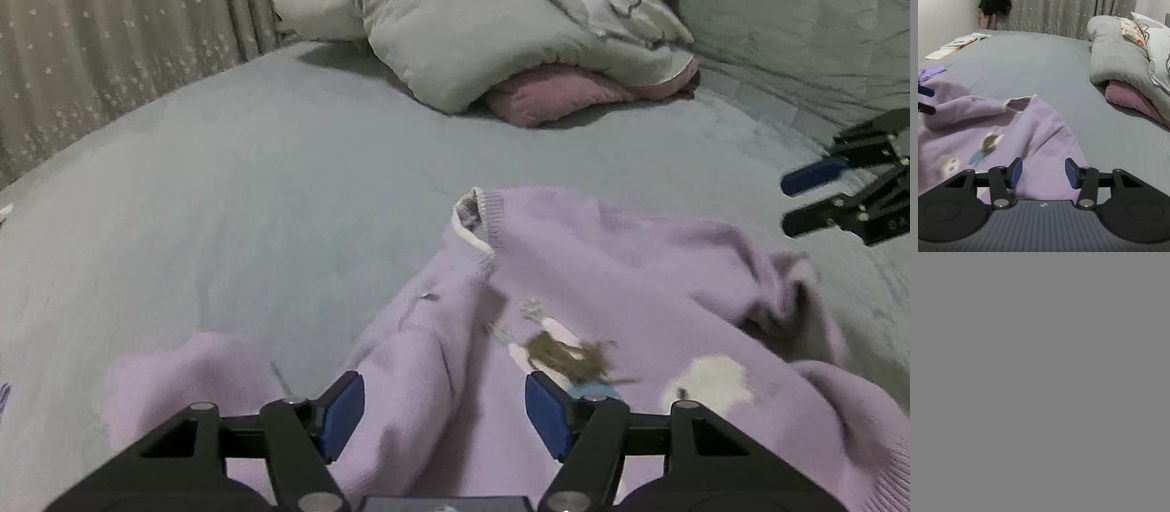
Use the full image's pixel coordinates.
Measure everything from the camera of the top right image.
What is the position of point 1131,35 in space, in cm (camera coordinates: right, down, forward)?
(35.9, -37.2, 42.9)

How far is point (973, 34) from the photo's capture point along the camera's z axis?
3.926 ft

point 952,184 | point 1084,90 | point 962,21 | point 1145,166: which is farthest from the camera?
point 962,21

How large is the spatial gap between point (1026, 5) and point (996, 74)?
6.709 ft

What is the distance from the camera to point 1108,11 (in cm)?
145.5

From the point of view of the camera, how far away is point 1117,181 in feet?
0.239

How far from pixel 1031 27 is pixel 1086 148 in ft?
7.749

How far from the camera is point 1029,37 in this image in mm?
1077

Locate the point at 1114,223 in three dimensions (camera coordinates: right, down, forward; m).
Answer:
(0.026, 0.036, 0.040)

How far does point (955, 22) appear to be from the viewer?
1428mm

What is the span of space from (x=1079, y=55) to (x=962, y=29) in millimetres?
2003

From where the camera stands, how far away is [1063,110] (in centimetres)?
43.6

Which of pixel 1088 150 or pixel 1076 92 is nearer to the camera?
pixel 1088 150

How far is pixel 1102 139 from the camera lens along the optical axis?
0.361 metres

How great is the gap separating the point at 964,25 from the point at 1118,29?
2.260 metres

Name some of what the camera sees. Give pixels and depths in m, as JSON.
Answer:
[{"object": "small purple garment", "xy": [931, 72], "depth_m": 0.591}]

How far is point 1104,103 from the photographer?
18.81 inches

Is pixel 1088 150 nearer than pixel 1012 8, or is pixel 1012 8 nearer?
pixel 1088 150
